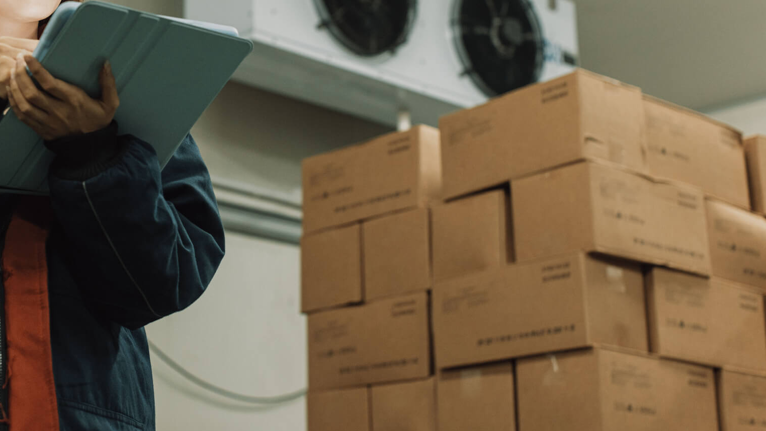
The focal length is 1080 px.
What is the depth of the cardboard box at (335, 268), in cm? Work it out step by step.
Opposite edges: (332, 229), (332, 308)
Real size ≈ 19.8 cm
Size in the image = 308 - 229 = 79 px
Distance from the camera = focal length * real size / size in the image = 1080 * 19.8 / 79 = 270.7 cm
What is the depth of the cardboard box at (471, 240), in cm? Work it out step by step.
Opposite edges: (503, 190), (433, 279)
Real size ≈ 25.2 cm
Size in the image = sqrt((503 - 433)^2 + (279 - 190)^2) = 113 px
Distance from the camera = focal length * real size / size in the image = 1080 * 25.2 / 113 = 240.8 cm
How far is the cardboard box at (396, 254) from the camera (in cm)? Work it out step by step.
Opposite edges: (397, 212), (397, 295)
Real size ≈ 19.8 cm
Size in the image = 295 - 212 = 83 px
Distance from the camera = focal length * real size / size in the image = 1080 * 19.8 / 83 = 257.6 cm
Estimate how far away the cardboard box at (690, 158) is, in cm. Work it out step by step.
Opposite edges: (643, 95), (748, 208)
Real size ≈ 35.4 cm
Size in the image = sqrt((748 - 643)^2 + (208 - 95)^2) = 154 px
Distance from the camera = focal length * real size / size in the image = 1080 * 35.4 / 154 = 248.3 cm
